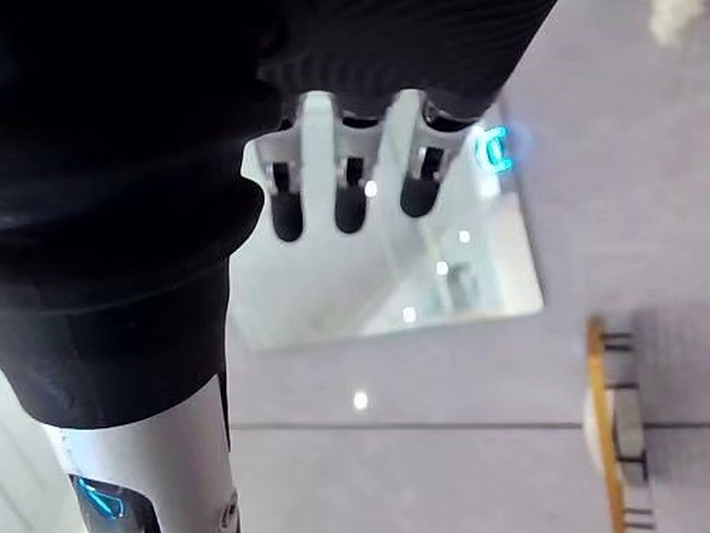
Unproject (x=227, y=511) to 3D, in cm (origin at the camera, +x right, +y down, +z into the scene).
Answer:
(-2.7, 5.2, 8.9)

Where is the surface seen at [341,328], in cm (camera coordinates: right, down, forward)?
(-2.6, 12.0, 83.0)

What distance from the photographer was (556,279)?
61.6 centimetres

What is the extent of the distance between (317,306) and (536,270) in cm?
40.4

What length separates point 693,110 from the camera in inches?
18.94

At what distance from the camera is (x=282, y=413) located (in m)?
1.026

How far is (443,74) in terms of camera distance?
7.7cm

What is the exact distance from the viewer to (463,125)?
5.44 inches

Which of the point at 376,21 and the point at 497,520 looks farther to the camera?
the point at 497,520

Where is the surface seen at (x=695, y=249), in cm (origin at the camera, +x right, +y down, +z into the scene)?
(41.2, -2.1, 52.8)

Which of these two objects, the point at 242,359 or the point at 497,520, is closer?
the point at 497,520

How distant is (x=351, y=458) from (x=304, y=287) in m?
0.428

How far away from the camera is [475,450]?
790 millimetres

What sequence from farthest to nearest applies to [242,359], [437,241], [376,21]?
[242,359] → [437,241] → [376,21]

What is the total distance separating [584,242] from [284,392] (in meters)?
0.705

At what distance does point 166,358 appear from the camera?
6.2 cm

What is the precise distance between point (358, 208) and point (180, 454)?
0.136 metres

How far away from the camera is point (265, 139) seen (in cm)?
12.3

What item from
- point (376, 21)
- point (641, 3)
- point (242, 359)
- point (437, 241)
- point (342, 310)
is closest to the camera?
point (376, 21)

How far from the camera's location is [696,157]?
495mm

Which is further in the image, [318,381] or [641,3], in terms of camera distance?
[318,381]

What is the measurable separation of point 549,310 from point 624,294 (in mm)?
96

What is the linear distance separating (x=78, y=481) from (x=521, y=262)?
62.7 centimetres
